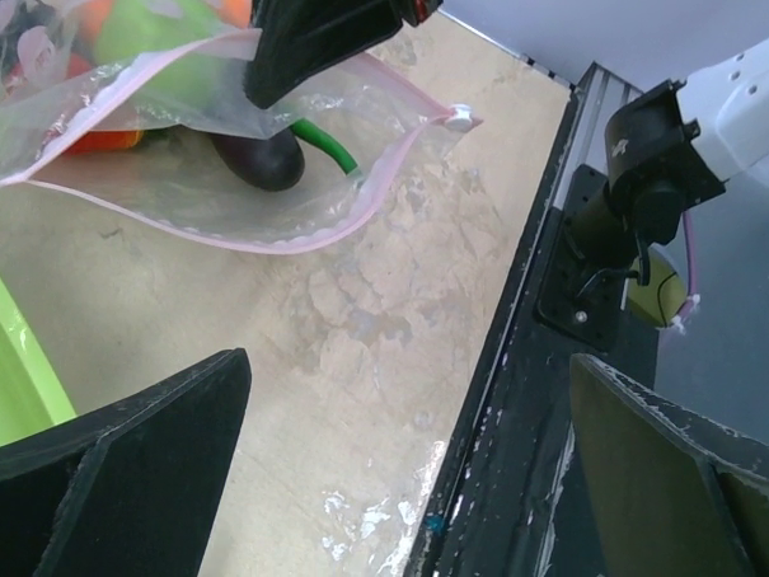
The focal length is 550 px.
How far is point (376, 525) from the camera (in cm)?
31.5
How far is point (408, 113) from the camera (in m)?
0.309
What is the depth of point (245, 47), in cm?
24.0
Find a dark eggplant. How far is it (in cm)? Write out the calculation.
Pixel: (263, 163)
Edge pixels: (226, 163), (304, 158)
Size in pixels = sqrt((304 - 226)^2 + (163 - 158)^2) = 78 px
Physical size ≈ 5.1 cm
Depth = focal length * physical size / size in pixels = 550 * 5.1 / 78 = 36.0 cm
